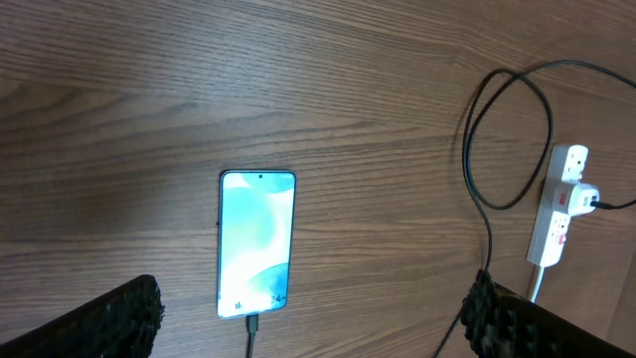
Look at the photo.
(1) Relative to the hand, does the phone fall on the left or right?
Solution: left
